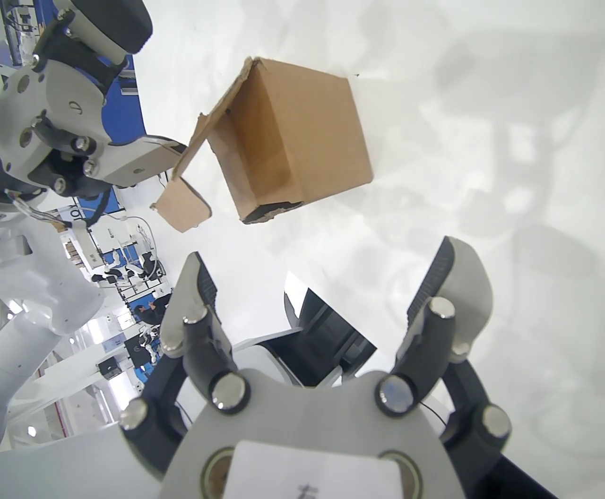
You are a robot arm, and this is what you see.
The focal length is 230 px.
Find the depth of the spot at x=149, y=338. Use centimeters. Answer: I'd estimate 494.4 centimeters.
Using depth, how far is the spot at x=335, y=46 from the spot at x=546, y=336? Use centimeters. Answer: Approximately 25.2 centimeters.
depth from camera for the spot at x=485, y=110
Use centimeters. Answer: It's 12.4 centimeters away.
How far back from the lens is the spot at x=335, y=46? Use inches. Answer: 6.5 inches from the camera.
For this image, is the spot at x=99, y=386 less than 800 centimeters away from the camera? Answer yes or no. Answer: yes
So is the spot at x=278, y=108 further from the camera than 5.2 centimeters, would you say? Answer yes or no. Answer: yes
